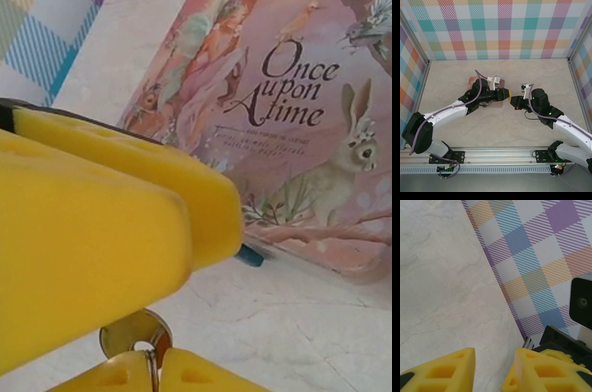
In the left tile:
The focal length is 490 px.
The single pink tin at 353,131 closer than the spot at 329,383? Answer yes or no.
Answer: yes
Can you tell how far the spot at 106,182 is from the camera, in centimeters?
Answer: 6.9 cm.
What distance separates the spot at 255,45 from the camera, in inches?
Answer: Its depth is about 12.9 in.
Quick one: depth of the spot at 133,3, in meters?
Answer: Approximately 0.674 m.
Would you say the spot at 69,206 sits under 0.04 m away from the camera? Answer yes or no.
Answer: no
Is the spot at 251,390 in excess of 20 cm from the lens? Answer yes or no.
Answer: no
